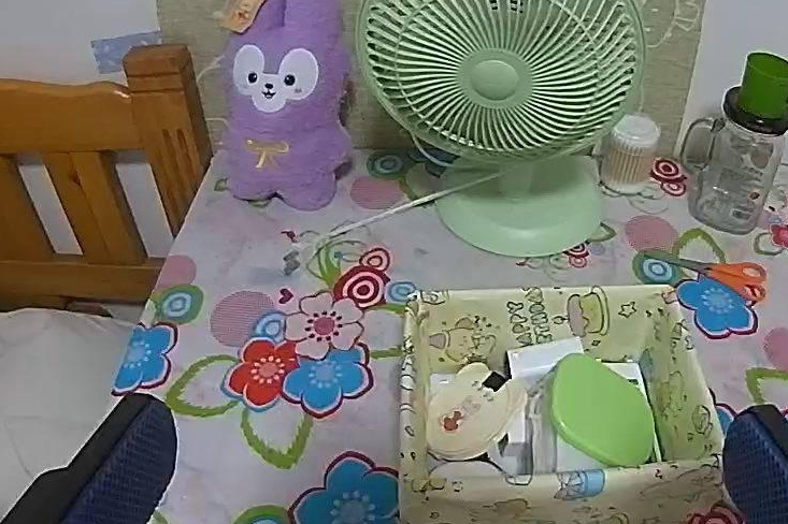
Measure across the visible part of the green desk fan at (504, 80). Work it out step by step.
Physical span ≈ 21.2 cm
Opposite edges: (356, 39), (622, 113)
Span in the image = √((622 − 356)² + (113 − 39)²) = 276 px
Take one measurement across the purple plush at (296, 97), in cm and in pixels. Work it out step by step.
Physical span ≈ 11.2 cm
Opposite edges: (230, 99), (342, 96)
Span in the image = √((342 − 230)² + (99 − 96)²) = 112 px
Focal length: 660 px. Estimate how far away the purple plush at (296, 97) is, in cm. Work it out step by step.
Distance from the camera = focal length × physical span / span in the image = 660 × 11.2 / 112 = 66.0 cm
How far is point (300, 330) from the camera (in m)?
0.552
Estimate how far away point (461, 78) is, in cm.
46.7
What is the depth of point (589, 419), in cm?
41.0
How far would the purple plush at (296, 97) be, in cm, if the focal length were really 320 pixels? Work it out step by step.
Distance from the camera = focal length × physical span / span in the image = 320 × 11.2 / 112 = 32.0 cm
